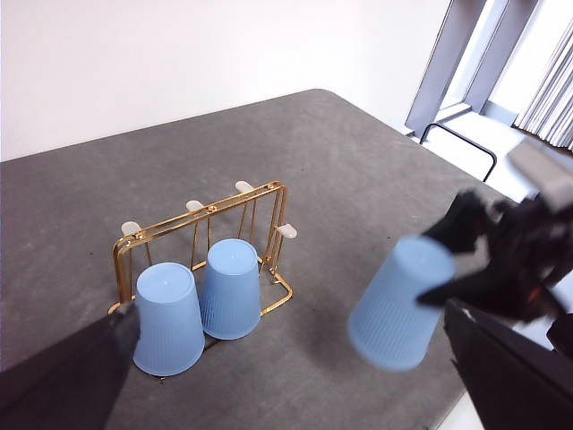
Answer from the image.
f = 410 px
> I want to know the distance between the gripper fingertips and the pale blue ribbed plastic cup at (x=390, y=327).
0.310 m
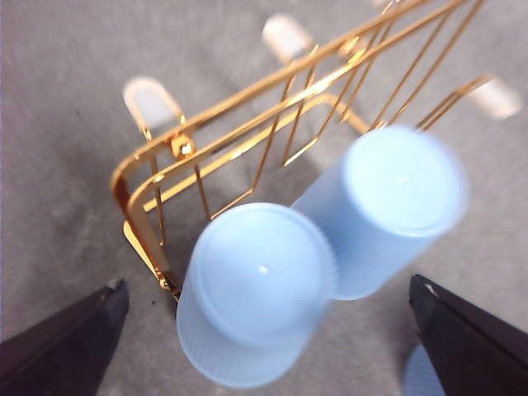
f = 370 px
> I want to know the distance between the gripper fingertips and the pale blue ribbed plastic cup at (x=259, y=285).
0.022 m
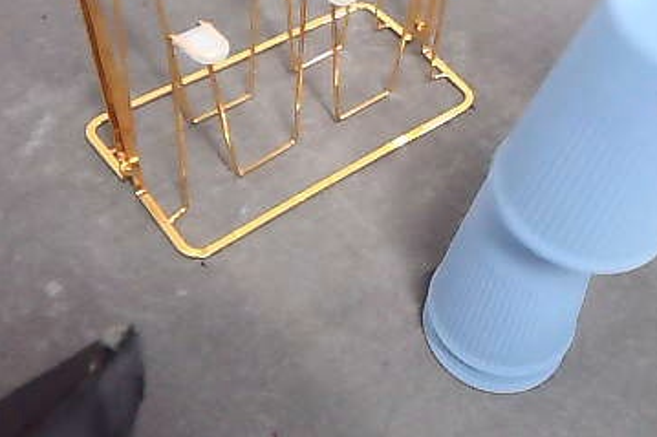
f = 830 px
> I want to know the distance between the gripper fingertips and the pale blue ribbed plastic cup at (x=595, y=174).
0.193 m
